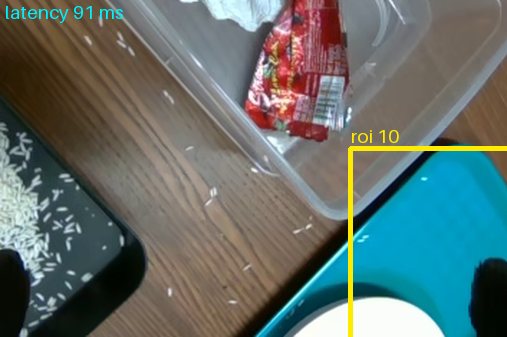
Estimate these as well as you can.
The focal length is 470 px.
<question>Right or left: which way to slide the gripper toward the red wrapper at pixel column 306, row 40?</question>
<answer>right</answer>
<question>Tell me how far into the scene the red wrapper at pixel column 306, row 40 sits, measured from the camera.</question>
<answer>roughly 0.311 m</answer>
